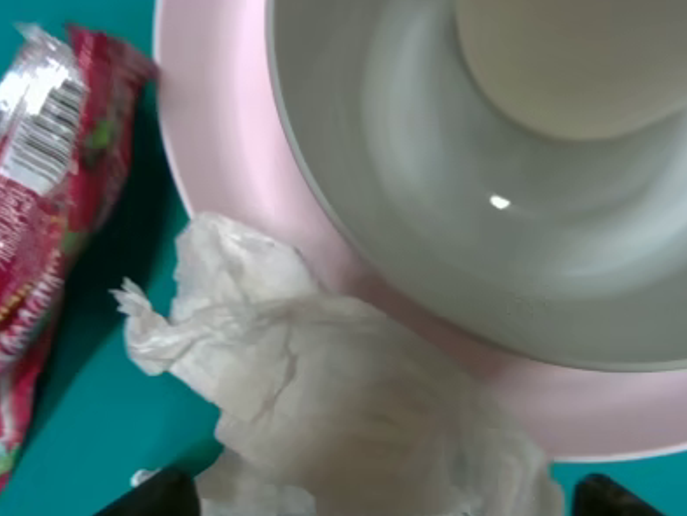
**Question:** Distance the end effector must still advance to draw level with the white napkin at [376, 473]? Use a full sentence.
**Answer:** The axial distance from the jaws to the white napkin at [376, 473] is 10 mm.

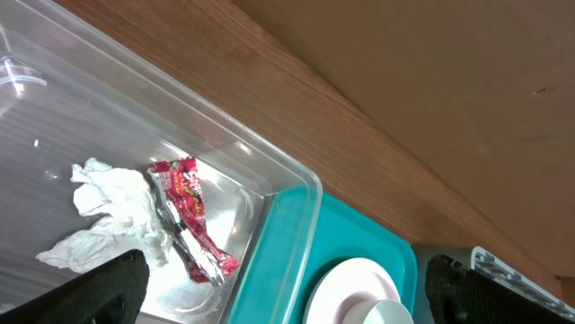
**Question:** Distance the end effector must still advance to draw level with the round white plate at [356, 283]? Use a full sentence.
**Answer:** The axial distance from the jaws to the round white plate is 232 mm.

